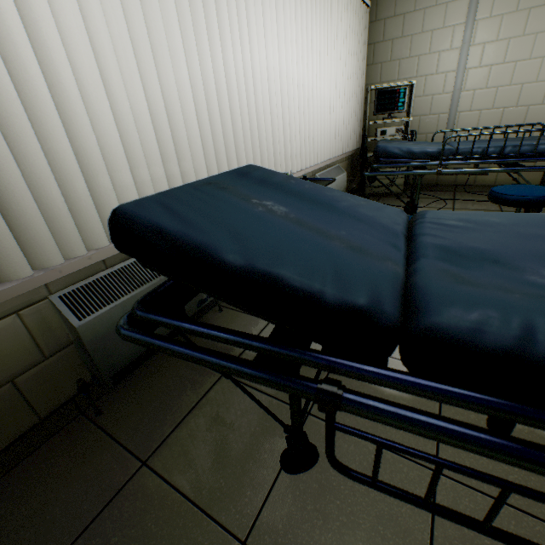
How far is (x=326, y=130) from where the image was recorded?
3.03 meters

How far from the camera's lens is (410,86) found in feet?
12.3

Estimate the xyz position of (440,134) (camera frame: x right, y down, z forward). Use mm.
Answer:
(2522, -2062, 4086)

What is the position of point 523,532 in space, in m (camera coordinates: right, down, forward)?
(0.76, 0.79, 0.83)

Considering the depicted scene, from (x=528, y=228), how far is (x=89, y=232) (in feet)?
5.15

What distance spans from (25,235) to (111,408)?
887 millimetres

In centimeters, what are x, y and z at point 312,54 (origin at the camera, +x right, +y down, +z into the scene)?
(36, -199, 249)

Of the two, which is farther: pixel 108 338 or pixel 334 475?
pixel 108 338

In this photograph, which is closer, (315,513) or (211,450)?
(315,513)

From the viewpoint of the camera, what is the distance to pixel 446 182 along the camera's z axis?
431cm

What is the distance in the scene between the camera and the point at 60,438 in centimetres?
123

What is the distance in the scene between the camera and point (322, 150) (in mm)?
3027

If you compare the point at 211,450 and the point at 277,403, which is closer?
the point at 211,450

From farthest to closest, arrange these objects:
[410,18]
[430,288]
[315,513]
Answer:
[410,18] > [315,513] > [430,288]

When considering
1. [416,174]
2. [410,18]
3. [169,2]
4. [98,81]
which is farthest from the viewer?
[410,18]

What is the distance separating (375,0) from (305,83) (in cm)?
273

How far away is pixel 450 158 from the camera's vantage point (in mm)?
2512

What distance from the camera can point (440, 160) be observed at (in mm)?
2539

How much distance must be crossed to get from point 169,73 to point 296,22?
1523 millimetres

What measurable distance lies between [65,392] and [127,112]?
1304mm

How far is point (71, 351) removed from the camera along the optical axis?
49.7 inches

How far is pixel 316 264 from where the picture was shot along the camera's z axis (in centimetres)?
60

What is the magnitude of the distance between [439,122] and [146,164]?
445cm
